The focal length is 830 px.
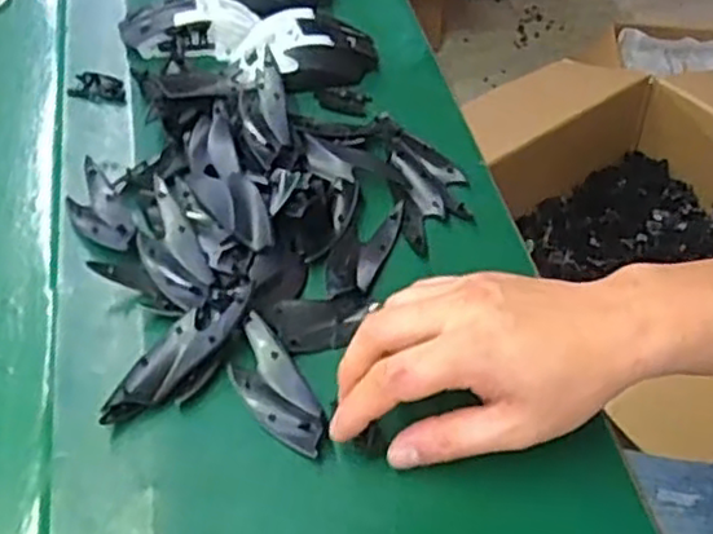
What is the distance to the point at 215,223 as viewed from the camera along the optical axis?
540mm

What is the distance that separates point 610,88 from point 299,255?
791 millimetres

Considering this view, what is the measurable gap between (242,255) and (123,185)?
111mm

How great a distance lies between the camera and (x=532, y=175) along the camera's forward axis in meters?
1.22

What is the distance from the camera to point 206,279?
515 millimetres

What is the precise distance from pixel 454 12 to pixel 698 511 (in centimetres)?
162.6

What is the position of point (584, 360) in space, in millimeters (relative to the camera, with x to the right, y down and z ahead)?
(113, 46, 401)

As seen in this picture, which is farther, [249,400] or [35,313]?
[35,313]

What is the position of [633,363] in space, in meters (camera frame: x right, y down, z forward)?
(0.139, 0.049, 0.403)

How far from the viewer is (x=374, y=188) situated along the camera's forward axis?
0.58 metres

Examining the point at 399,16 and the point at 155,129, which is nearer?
the point at 155,129

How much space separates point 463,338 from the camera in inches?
15.85

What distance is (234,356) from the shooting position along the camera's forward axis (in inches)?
19.04

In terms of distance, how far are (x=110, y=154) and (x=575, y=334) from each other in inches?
14.39

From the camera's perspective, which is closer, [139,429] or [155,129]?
[139,429]

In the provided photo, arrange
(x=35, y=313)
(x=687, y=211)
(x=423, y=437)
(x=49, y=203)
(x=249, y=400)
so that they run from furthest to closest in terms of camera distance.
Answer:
(x=687, y=211) → (x=49, y=203) → (x=35, y=313) → (x=249, y=400) → (x=423, y=437)

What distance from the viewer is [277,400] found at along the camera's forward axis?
18.39 inches

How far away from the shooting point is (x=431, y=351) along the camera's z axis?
405mm

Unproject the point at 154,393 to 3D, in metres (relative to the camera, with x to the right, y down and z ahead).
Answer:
(-0.109, 0.070, 0.464)

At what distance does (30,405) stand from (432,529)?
0.762 feet

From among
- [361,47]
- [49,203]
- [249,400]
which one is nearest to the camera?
[249,400]

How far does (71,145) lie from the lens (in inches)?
24.28

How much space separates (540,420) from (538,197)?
88.7 centimetres
